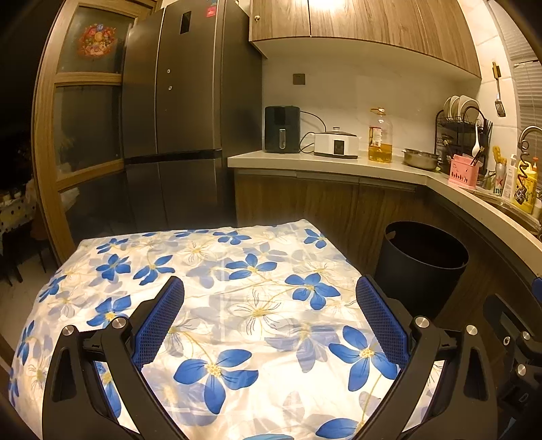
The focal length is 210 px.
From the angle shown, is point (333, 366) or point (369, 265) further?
point (369, 265)

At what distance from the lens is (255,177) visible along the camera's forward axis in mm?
1009

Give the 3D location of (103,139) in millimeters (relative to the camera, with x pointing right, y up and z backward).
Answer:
(-1077, 530, -958)

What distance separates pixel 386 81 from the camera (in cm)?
104.8

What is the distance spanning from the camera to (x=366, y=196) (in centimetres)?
89.7

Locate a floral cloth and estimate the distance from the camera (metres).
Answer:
[236,287], 0.352 metres

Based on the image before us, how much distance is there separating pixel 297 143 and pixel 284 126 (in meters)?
0.14

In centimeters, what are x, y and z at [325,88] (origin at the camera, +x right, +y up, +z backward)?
(38.9, 92.4, -120.3)

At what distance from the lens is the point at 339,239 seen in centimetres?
101.4

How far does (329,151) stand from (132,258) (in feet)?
3.42

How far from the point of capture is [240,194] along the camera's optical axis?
1069 millimetres

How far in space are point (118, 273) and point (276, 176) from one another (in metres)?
0.79

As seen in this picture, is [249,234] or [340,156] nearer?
[249,234]

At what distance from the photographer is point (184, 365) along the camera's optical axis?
0.20m

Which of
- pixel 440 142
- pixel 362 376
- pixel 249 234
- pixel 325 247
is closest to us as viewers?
pixel 362 376

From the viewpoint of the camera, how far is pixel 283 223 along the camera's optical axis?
1.06 metres

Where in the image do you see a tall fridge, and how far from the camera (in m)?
(176, 112), 0.837 m

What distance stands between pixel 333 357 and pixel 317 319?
0.07 metres

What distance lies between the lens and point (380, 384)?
17.6 centimetres

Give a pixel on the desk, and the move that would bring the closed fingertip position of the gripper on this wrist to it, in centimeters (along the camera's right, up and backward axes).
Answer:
(236, 271), offset (-6.3, -6.2, -26.7)
